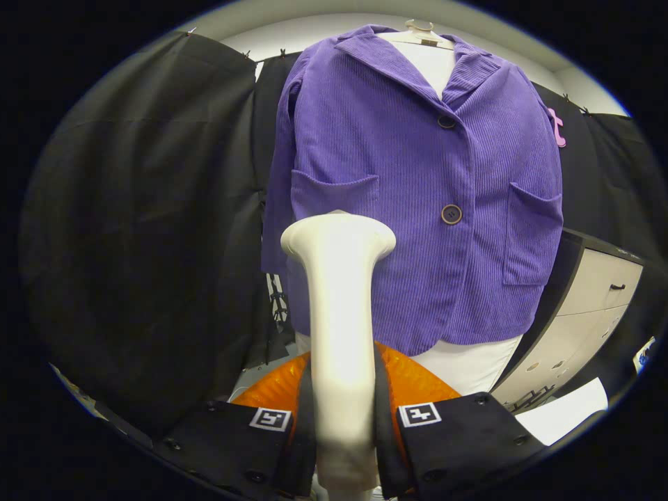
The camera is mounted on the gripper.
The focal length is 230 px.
greater camera distance (the white garment steamer @ (x=339, y=299), the spot at pixel (x=486, y=378)): The spot at pixel (x=486, y=378).
closer: the spot at pixel (x=230, y=132) or the spot at pixel (x=451, y=169): The spot at pixel (x=451, y=169).
depth at the purple corduroy jacket @ (x=410, y=195): 23 centimeters.
distance from the white mannequin torso @ (x=473, y=365) to the white garment steamer @ (x=339, y=299): 29 centimeters.
